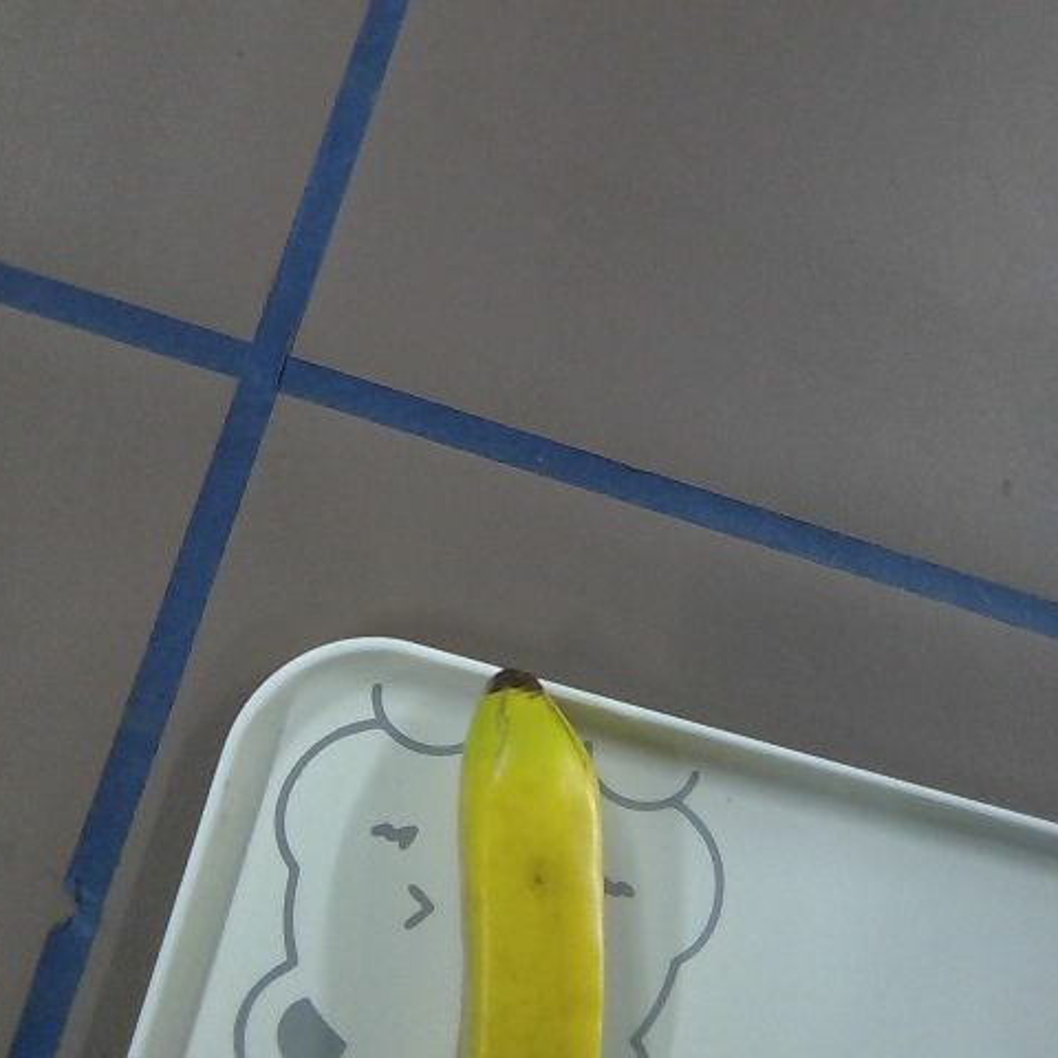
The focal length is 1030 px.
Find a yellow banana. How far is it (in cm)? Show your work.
Location: (530, 803)
Edge pixels: (461, 864), (600, 864)
Span in pixels = 600 - 461 = 139 px
True span ~ 3.0 cm
Depth = focal length * true span / span in pixels = 1030 * 3.0 / 139 = 22.2 cm
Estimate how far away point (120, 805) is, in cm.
24.0
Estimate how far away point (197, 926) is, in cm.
23.5
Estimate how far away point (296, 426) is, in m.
0.259
